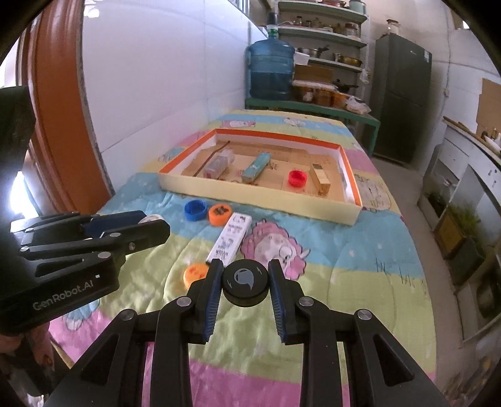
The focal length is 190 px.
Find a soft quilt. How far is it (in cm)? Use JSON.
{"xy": [344, 266], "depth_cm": 18.8}
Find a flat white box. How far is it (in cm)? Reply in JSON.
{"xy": [229, 239], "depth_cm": 20.5}
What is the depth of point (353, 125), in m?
1.804
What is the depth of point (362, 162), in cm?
39.0
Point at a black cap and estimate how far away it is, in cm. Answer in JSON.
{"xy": [244, 281], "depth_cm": 10.8}
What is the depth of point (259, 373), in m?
0.113
